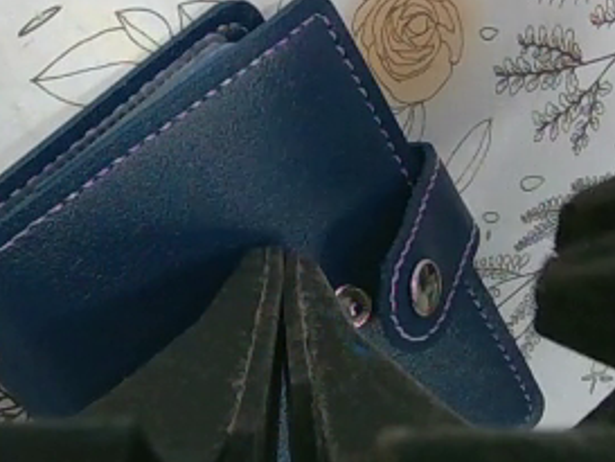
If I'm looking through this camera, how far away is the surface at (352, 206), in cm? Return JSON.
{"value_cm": 15.5}
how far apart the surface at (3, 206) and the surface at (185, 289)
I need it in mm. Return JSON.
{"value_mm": 32}
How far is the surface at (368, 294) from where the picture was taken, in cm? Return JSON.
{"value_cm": 16.0}
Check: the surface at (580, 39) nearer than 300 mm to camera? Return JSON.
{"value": true}
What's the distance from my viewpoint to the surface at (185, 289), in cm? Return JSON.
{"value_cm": 14.3}
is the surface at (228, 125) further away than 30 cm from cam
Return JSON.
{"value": false}
